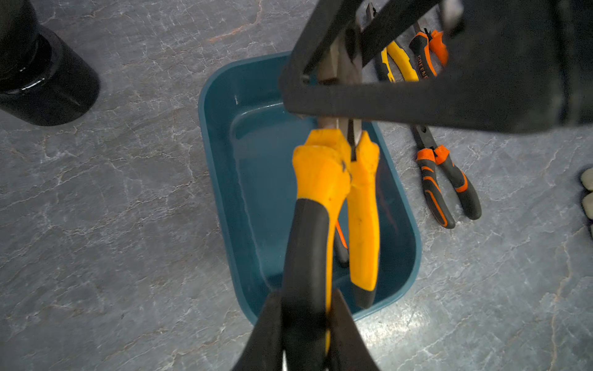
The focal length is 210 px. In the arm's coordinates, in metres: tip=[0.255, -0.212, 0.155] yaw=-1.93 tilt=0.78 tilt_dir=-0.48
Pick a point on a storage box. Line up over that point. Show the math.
Storage box: pixel (221, 180)
Going straight down, the gripper lands at: (299, 300)
Gap right in the image ~ -0.061 m
Gap up in the image ~ 0.080 m
Image right, in the arm's axes = (cos(yaw), sin(yaw)) = (cos(-1.93), sin(-1.93)) = (-0.352, -0.936)
Image up, in the arm's axes = (-sin(yaw), cos(yaw)) = (0.936, -0.352)
Move = gap right * image right + gap up * image up = -0.061 * (-0.352, -0.936) + 0.080 * (0.936, -0.352) = (0.096, 0.029) m
New position = tip + move = (0.255, -0.212) + (0.096, 0.029) = (0.351, -0.183) m
Length of the move = sqrt(0.096**2 + 0.029**2) = 0.100 m
Lined up already (within 0.02 m)? 0.100 >= 0.02, so no
